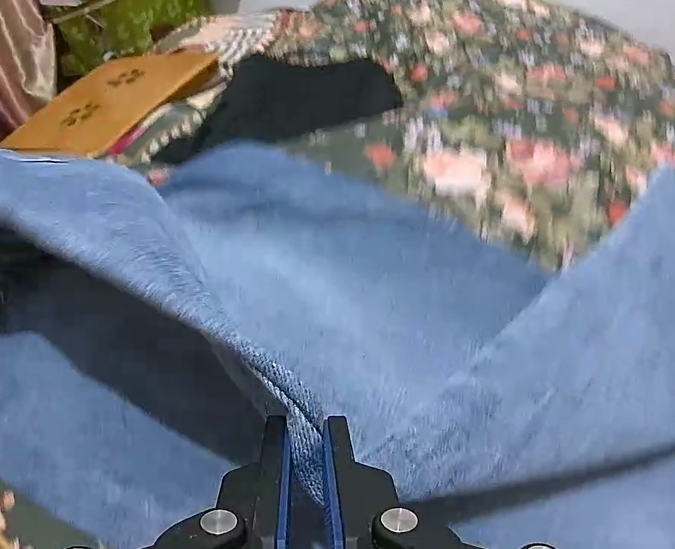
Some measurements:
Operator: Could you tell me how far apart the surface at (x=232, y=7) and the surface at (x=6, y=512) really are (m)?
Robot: 1.912 meters
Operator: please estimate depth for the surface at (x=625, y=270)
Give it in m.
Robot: 0.201 meters
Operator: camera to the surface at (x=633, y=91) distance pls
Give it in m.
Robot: 0.442 meters
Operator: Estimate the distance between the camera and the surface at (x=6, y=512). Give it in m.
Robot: 0.123 meters
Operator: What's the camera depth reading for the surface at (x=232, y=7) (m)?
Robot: 1.601 meters
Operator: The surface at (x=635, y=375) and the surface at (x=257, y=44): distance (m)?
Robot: 1.001 meters
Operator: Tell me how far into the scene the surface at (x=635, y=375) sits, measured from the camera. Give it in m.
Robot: 0.161 meters
